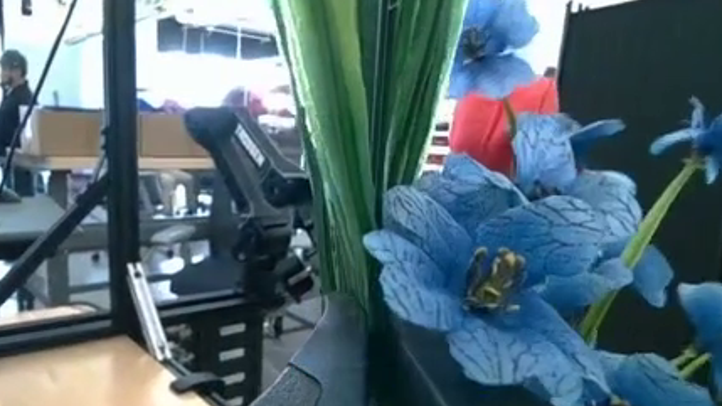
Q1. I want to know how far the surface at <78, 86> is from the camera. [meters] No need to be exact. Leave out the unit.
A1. 3.4

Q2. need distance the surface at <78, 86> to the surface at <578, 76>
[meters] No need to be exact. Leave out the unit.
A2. 2.9

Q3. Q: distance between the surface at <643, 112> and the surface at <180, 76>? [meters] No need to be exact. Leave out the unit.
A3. 3.2

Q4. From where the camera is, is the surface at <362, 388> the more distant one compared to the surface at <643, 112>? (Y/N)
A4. N

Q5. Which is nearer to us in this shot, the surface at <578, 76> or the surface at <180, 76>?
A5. surface at <578, 76>

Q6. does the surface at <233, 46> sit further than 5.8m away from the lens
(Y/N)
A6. N

